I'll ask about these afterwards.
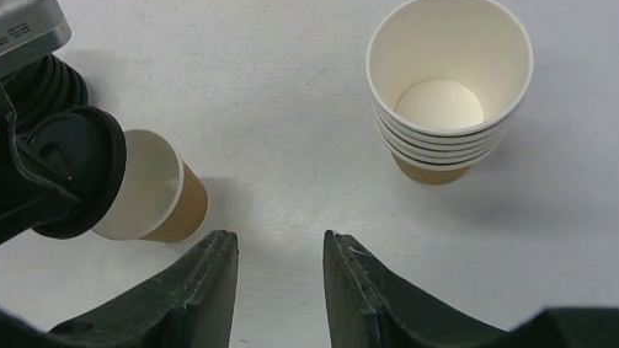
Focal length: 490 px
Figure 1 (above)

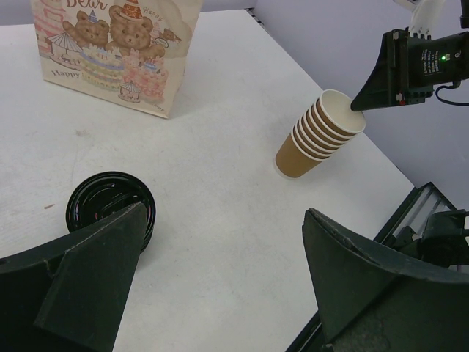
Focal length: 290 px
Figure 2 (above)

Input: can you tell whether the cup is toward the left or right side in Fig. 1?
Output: left
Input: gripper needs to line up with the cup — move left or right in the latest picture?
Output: right
